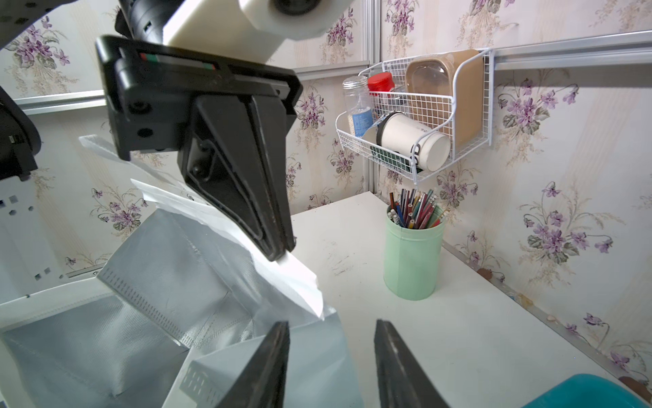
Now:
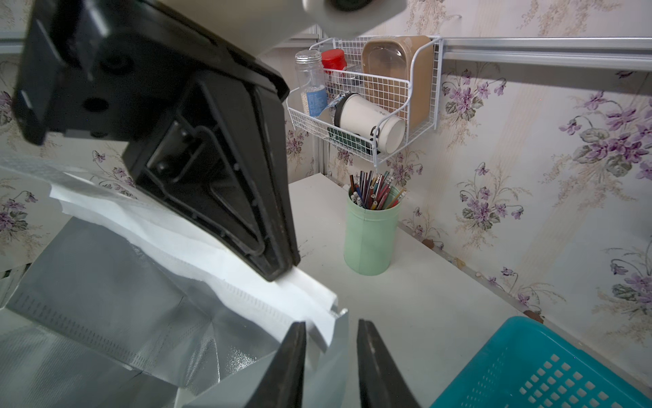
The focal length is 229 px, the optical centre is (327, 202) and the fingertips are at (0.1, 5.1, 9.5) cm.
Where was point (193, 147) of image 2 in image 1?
[211, 154]
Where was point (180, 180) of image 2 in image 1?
[209, 179]
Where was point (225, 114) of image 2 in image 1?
[219, 128]
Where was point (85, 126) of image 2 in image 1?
[146, 146]
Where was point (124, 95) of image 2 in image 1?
[158, 123]
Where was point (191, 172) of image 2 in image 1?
[216, 173]
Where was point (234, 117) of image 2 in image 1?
[229, 129]
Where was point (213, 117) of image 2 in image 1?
[211, 132]
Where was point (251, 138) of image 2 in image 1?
[245, 144]
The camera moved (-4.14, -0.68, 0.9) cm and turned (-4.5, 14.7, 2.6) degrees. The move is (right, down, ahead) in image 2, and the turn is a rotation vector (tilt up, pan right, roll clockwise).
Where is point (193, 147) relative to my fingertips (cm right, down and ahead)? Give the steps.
In image 1: (211, 154)
Lens distortion: small
Without the rotation = (211, 154) rotated by (4.5, -14.7, -2.6) degrees = (117, 131)
Parallax in x = 117 − 193 = -76 px
Pixels from centre = 117 − 327 = -210 px
Depth = (focal length × move right − pixels from centre × move ahead) ÷ parallax = (229 × (-4.14) − (-210) × 0.9) ÷ (-76) = (-948.06 − (-189)) ÷ (-76) = -759.06 ÷ (-76) = 10.0 cm
Right of the camera = (x − centre x) × depth ÷ focal length = (193 − 327) × 10.0 ÷ 229 = -5.9 cm
Down from the camera = (y − centre y) × depth ÷ focal length = (147 − 202) × 10.0 ÷ 229 = -2.4 cm
From the fingertips = (right, down, depth) − fingertips = (-5.9, -2.4, 10.0) − (0.1, 5.1, 9.5) = (-6.0, -7.5, 0.5) cm
Between the fingers? no
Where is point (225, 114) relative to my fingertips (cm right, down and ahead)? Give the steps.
In image 1: (219, 128)
Lens distortion: small
Without the rotation = (219, 128) rotated by (4.5, -14.7, -2.6) degrees = (125, 99)
Parallax in x = 125 − 225 = -100 px
Pixels from centre = 125 − 327 = -202 px
Depth = (focal length × move right − pixels from centre × move ahead) ÷ parallax = (229 × (-4.14) − (-202) × 0.9) ÷ (-100) = (-948.06 − (-181.8)) ÷ (-100) = -766.26 ÷ (-100) = 7.7 cm
Right of the camera = (x − centre x) × depth ÷ focal length = (225 − 327) × 7.7 ÷ 229 = -3.4 cm
Down from the camera = (y − centre y) × depth ÷ focal length = (114 − 202) × 7.7 ÷ 229 = -3.0 cm
From the fingertips = (right, down, depth) − fingertips = (-3.4, -3.0, 7.7) − (0.1, 5.1, 9.5) = (-3.5, -8.1, -1.8) cm
Between the fingers? no
